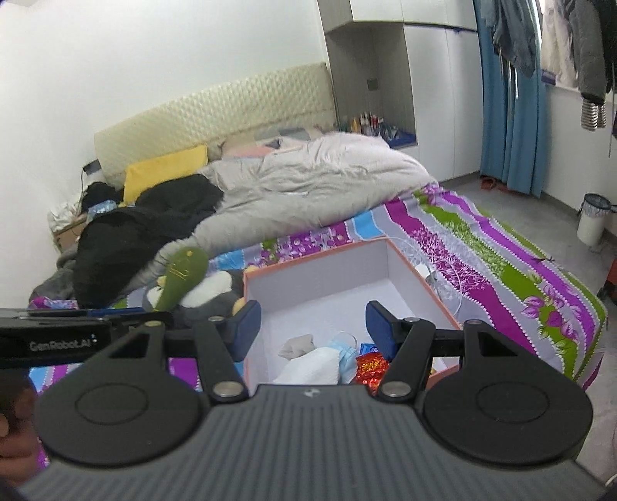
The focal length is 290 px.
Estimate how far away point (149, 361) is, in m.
0.060
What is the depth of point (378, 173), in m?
1.077
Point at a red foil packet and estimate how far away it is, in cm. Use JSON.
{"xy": [371, 365], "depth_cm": 39.4}
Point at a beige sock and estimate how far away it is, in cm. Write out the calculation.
Position in the image: (297, 345)
Opposite edges: (278, 353), (313, 342)
Size in pixels = sqrt((313 - 278)**2 + (353 - 342)**2) = 37 px
Physical size ~ 7.0 cm
Distance = focal length * physical size / size in pixels = 290 * 7.0 / 37 = 54.9 cm
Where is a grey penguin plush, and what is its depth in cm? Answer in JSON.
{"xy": [212, 296], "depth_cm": 54.5}
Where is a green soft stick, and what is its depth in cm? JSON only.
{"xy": [181, 278], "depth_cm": 56.3}
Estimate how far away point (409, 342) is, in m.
0.077
